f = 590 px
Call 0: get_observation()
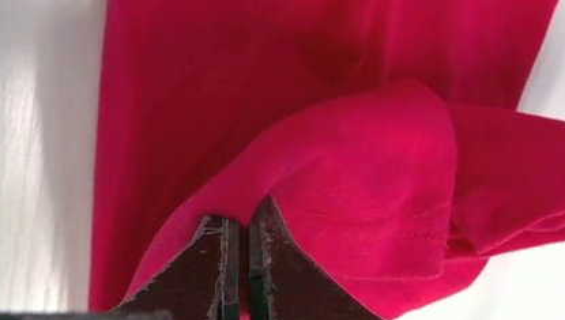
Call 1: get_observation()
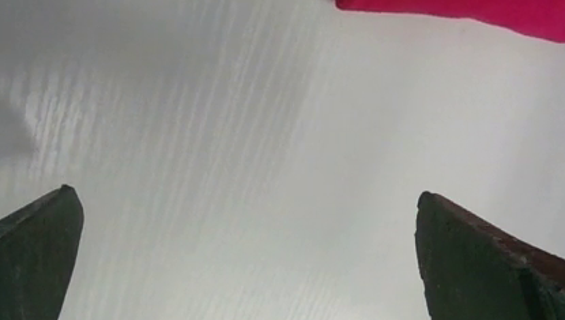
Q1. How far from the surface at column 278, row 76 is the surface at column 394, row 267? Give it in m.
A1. roughly 0.145m

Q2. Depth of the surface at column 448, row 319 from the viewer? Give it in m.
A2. roughly 0.129m

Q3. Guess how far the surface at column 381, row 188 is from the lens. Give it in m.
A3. roughly 0.266m

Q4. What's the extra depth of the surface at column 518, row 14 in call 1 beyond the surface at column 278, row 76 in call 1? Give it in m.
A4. roughly 0.049m

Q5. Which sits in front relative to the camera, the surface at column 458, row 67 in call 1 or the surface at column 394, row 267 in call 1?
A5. the surface at column 458, row 67 in call 1

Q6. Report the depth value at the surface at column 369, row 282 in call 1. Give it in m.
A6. roughly 0.296m

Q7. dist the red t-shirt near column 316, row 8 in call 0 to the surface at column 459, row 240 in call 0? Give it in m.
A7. roughly 0.094m

